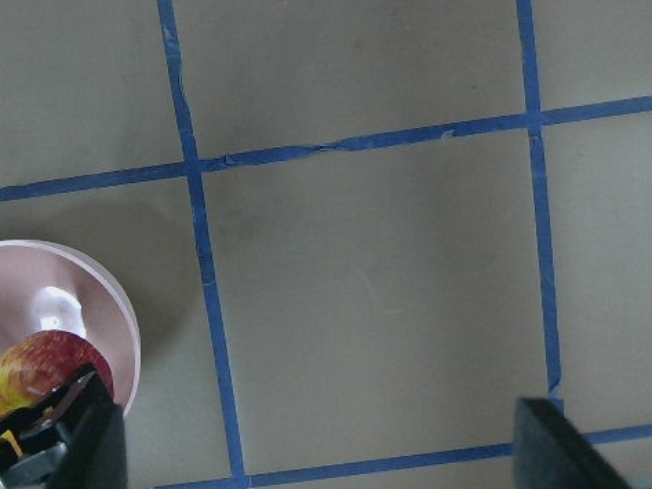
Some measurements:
quick check: the apple left or right of the tool tip Left.
What depth does the camera see the apple at? 0.379 meters.
